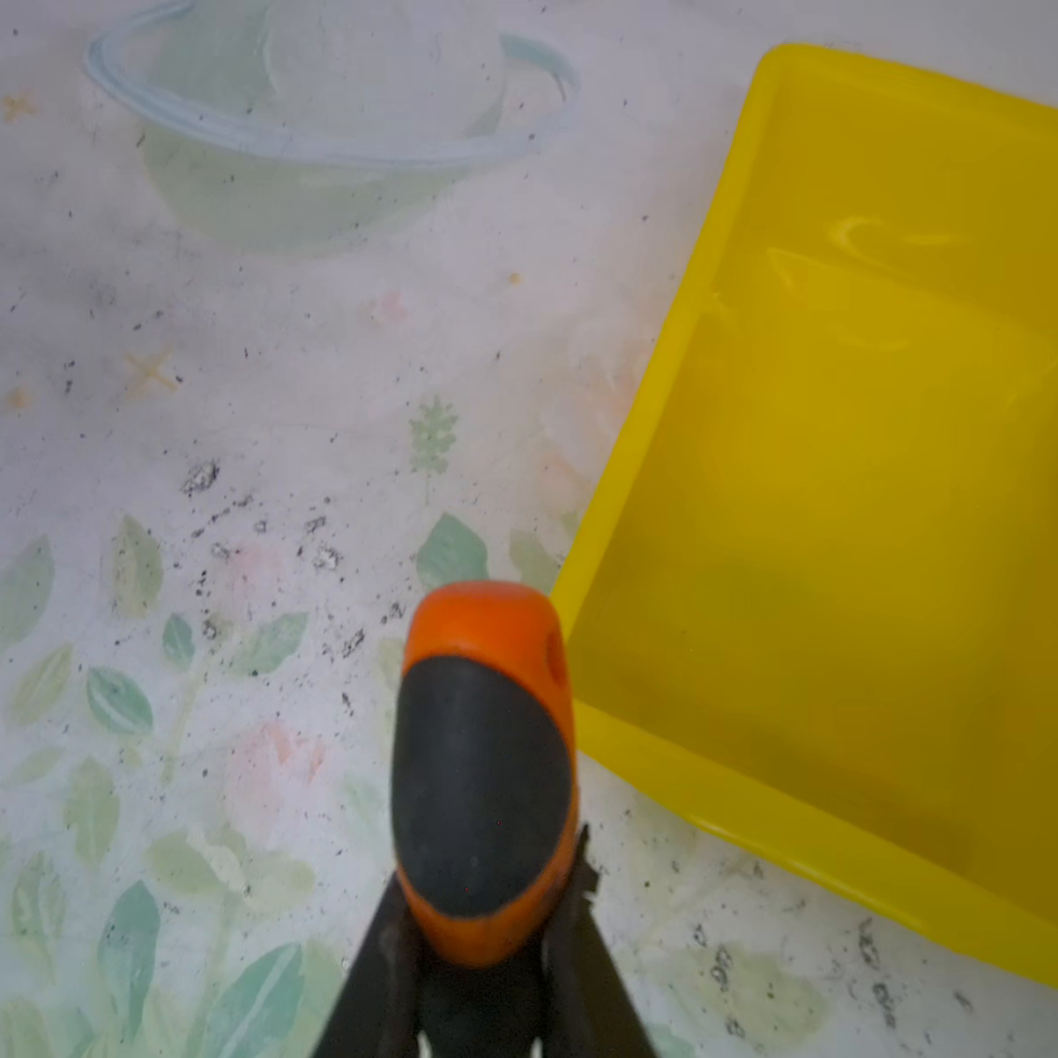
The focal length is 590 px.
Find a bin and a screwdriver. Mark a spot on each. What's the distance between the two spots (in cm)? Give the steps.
Bin: at (935, 512), depth ≈ 23.4 cm
Screwdriver: at (481, 733), depth ≈ 7.1 cm
Gap across the image ≈ 18.2 cm
Depth gap = 23.4 − 7.1 = 16.3 cm
Distance = √(gap across the image² + depth gap²) = √(18.2² + 16.3²) = 24.4 cm
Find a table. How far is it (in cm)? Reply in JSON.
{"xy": [18, 459], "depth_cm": 27.1}
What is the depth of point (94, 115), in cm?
31.0
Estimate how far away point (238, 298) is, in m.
0.280
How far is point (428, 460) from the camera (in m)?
0.256
